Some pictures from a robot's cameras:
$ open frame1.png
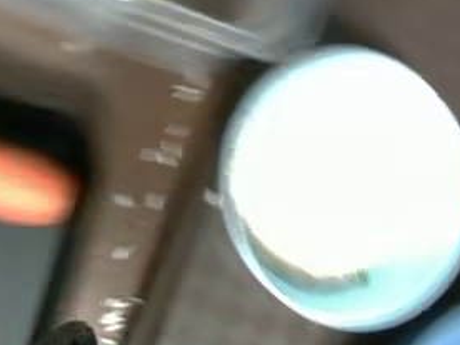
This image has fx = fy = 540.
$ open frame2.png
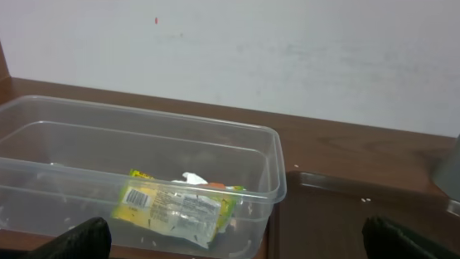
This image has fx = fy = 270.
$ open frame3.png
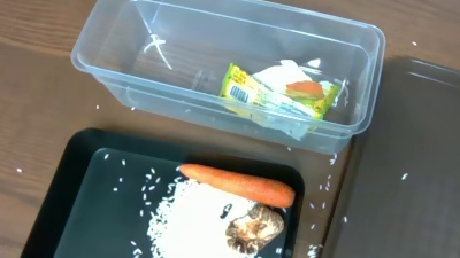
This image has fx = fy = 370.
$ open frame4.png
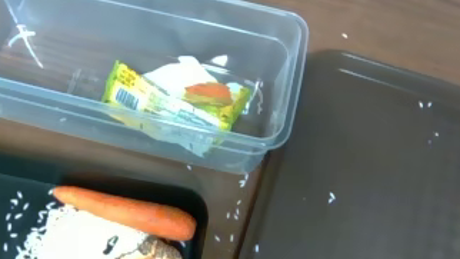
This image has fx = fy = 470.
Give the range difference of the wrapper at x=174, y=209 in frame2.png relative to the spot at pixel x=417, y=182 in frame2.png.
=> about -20.3 cm
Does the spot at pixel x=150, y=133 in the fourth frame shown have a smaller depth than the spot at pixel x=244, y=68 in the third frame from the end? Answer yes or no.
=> yes
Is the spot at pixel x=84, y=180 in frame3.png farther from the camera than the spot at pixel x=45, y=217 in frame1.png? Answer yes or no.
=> yes
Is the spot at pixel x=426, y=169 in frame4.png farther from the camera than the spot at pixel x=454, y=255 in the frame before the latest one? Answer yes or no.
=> yes
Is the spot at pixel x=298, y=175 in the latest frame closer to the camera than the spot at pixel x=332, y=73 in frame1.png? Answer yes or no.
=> no
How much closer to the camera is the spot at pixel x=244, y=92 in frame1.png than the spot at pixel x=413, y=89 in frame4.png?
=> 25.0 cm
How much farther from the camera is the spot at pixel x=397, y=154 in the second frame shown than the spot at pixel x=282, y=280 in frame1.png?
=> 26.6 cm
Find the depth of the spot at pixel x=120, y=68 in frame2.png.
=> about 60.9 cm
